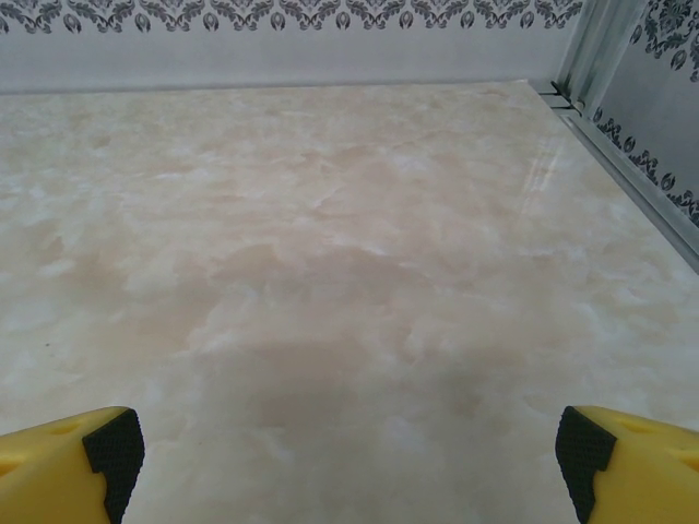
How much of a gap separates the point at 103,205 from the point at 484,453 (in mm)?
259

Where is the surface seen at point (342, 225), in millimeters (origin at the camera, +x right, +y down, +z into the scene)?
(-4, -25, 264)

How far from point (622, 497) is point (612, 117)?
1.508 feet

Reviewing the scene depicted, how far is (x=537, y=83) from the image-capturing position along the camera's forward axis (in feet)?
1.478

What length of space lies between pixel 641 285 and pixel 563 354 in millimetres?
75

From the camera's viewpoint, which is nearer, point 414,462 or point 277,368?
point 414,462

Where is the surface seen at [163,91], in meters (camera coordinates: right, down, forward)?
(-0.182, -0.171, 0.415)

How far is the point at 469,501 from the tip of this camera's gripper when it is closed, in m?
0.096

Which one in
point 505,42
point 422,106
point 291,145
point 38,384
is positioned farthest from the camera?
point 505,42

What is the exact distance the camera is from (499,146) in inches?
13.09

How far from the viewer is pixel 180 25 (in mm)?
383

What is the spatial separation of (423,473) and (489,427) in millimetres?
35

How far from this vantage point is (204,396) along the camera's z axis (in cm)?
18.6

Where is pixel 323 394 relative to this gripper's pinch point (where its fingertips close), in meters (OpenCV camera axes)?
(-0.012, 0.021, 0.095)

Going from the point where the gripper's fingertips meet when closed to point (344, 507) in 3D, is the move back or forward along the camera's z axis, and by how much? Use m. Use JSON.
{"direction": "forward", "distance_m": 0.064}

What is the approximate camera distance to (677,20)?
35.3cm

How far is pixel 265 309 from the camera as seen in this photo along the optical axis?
21.9cm

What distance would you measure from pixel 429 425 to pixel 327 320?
7.0 cm

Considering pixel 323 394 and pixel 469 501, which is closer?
pixel 469 501

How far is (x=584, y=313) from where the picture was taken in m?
0.223

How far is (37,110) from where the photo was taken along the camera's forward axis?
1.152 feet

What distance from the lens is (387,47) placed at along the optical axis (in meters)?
0.418

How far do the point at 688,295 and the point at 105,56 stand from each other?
19.27 inches

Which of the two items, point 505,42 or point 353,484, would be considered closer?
point 353,484

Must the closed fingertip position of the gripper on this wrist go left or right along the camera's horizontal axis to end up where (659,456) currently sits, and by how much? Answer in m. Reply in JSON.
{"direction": "right", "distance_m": 0.049}

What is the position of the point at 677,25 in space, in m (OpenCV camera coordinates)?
(0.272, -0.200, 0.353)

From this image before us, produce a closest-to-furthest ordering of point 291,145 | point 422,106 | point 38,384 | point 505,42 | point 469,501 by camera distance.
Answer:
point 469,501, point 38,384, point 291,145, point 422,106, point 505,42
